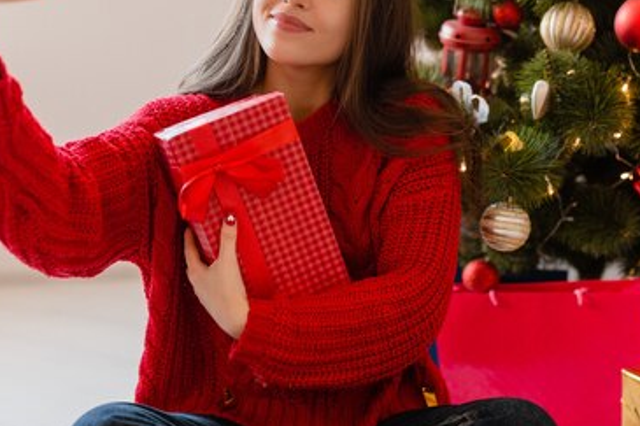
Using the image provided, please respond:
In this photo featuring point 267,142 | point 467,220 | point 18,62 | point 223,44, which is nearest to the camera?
point 267,142

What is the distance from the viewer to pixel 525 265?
1.66 m

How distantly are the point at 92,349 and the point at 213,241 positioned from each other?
1006mm

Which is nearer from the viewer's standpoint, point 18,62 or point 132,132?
point 132,132

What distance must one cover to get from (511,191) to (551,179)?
5 cm

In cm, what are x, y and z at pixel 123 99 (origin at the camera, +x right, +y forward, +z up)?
(-44, 263, 25)

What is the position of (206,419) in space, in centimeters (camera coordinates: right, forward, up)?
(-11, 120, -21)

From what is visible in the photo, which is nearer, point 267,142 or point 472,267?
point 267,142

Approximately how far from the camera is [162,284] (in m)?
1.18

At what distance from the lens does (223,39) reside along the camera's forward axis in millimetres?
1339

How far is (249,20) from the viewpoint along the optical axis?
1.31 meters

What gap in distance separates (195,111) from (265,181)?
20 cm

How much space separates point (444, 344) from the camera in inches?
61.7

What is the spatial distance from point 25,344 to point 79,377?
24cm

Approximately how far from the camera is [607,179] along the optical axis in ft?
5.45

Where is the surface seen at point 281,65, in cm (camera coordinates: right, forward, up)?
(-4, 130, 16)

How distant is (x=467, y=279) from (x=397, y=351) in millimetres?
407

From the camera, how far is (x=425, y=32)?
1.72 meters

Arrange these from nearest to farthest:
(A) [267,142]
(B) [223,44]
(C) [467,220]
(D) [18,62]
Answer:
(A) [267,142] < (B) [223,44] < (C) [467,220] < (D) [18,62]

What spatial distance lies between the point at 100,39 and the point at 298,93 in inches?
54.2

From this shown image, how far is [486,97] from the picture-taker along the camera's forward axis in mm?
1583

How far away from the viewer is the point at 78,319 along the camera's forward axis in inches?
89.0

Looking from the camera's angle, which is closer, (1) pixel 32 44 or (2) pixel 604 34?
(2) pixel 604 34
